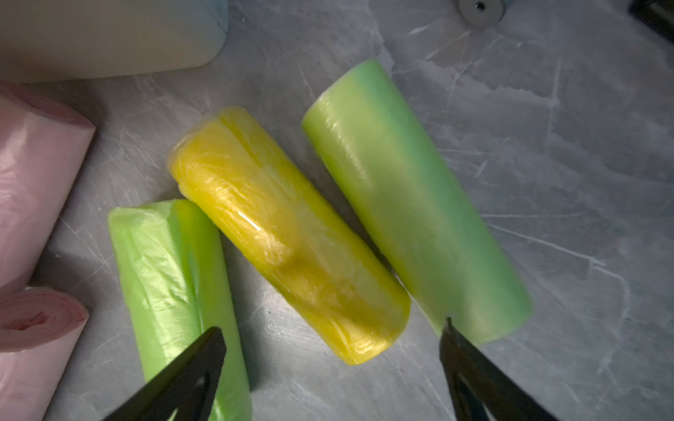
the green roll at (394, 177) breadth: 4.7 centimetres
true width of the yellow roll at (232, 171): 4.6 centimetres
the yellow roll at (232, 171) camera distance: 10.7 centimetres
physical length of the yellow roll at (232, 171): 12.8 centimetres
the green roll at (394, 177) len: 12.7 centimetres
